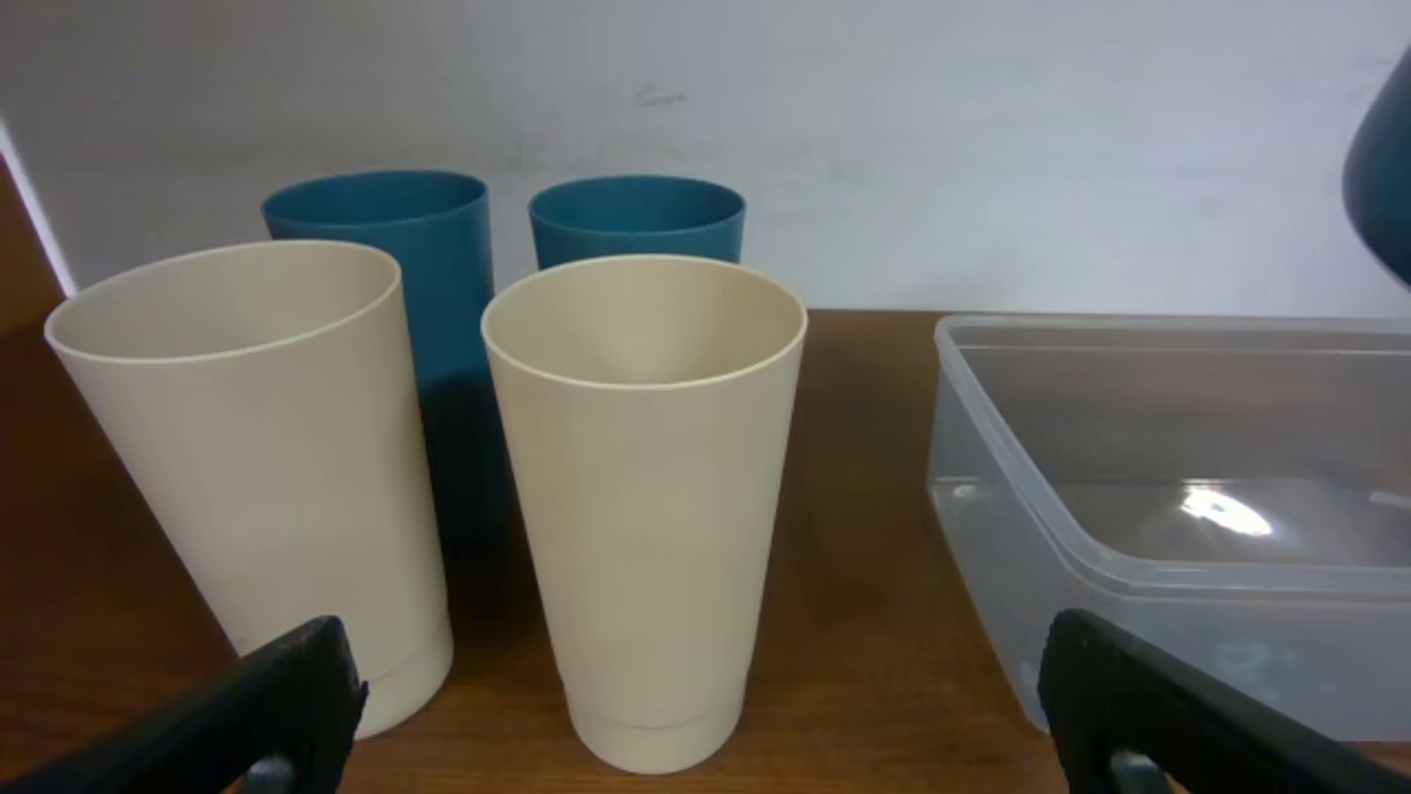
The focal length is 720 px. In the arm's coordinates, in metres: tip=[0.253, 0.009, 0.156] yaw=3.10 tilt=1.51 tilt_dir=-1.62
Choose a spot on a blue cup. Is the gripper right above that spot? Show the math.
Blue cup: at (658, 212)
Spot straight below the gripper: below the image
Error right in the image: about -0.022 m
Error up in the image: about 0.266 m
Image right, in the arm's axes = (cos(yaw), sin(yaw)) = (cos(3.10), sin(3.10)) = (-0.999, 0.042)
Image up, in the arm's axes = (-sin(yaw), cos(yaw)) = (-0.042, -0.999)
Move = error right * image right + error up * image up = -0.022 * (-0.999, 0.042) + 0.266 * (-0.042, -0.999) = (0.011, -0.267) m
Goal = tip + move = (0.253, 0.009) + (0.011, -0.267) = (0.264, -0.258) m
Length of the move = sqrt(0.011^2 + (-0.267)^2) = 0.267 m
Lined up (within 0.02 m)? 0.267 >= 0.02, so no
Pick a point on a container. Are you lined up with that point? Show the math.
Container: at (1173, 453)
Spot straight below the gripper: below the image
Error right in the image: about 0.272 m
Error up in the image: about 0.274 m
Image right, in the arm's axes = (cos(yaw), sin(yaw)) = (cos(3.10), sin(3.10)) = (-0.999, 0.042)
Image up, in the arm's axes = (-sin(yaw), cos(yaw)) = (-0.042, -0.999)
Move = error right * image right + error up * image up = 0.272 * (-0.999, 0.042) + 0.274 * (-0.042, -0.999) = (-0.283, -0.262) m
Goal = tip + move = (0.253, 0.009) + (-0.283, -0.262) = (-0.030, -0.253) m
Length of the move = sqrt((-0.283)^2 + (-0.262)^2) = 0.386 m
Lined up (within 0.02 m)? 0.386 >= 0.02, so no
